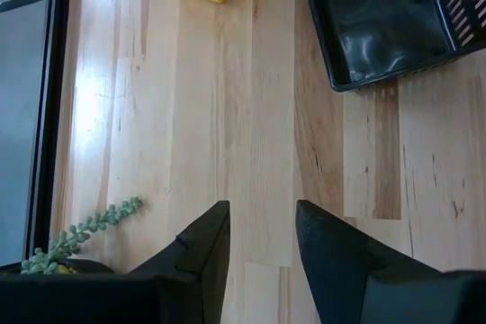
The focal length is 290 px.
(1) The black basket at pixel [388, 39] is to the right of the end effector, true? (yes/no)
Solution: Yes
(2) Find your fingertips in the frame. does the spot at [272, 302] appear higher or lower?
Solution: In the frame, the spot at [272, 302] appears lower than the fingertips.
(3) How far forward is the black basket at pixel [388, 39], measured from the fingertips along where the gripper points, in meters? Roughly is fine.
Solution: 0.18 meters more.
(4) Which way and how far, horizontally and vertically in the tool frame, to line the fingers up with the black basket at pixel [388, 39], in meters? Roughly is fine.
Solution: Go 0.12 meters to the right and 0.07 meters up.
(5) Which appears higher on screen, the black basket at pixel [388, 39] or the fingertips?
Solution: In the picture, the black basket at pixel [388, 39] appears higher than the fingertips.
